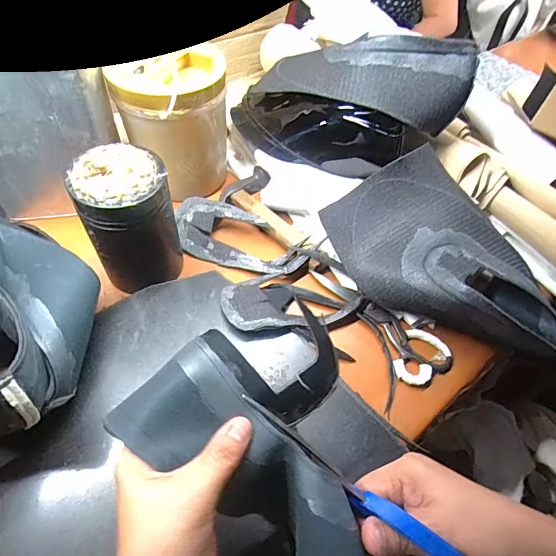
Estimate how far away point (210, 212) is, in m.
0.50
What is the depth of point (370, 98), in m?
0.42
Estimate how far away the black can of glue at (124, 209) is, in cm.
42.9
